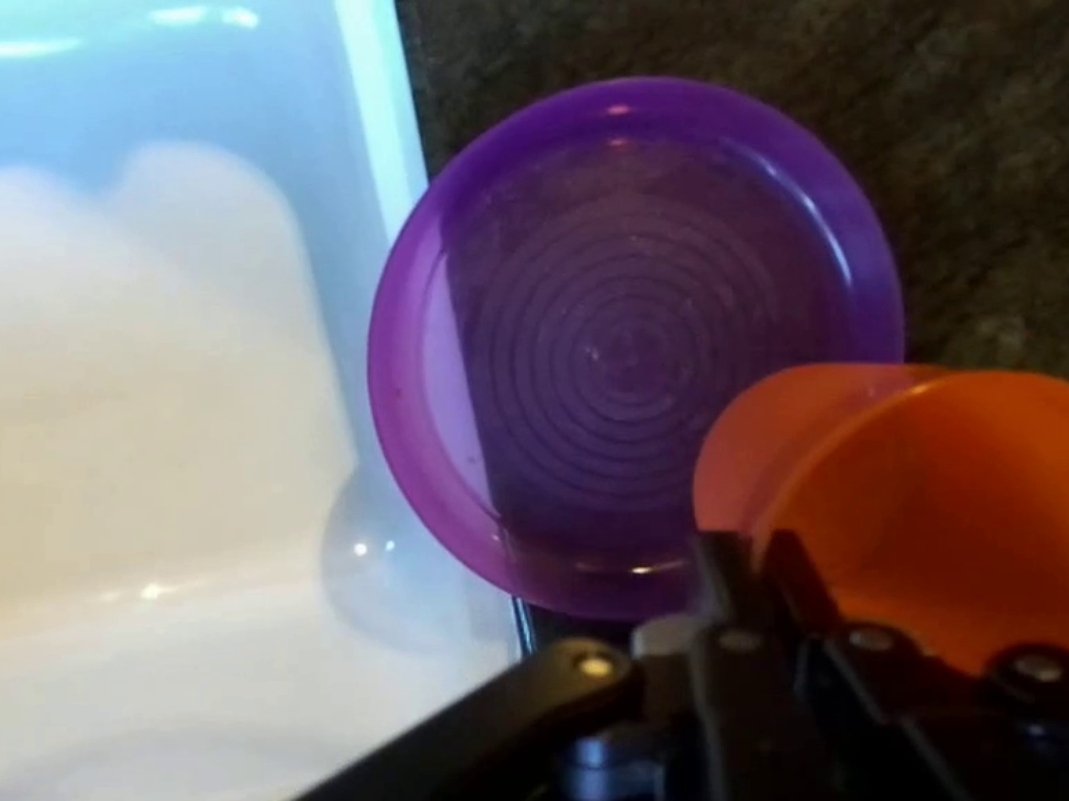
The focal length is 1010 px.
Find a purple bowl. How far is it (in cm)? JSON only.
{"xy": [621, 346], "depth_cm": 36.4}
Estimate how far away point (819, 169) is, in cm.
33.8
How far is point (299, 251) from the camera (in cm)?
54.3
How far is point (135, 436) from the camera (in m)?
0.57
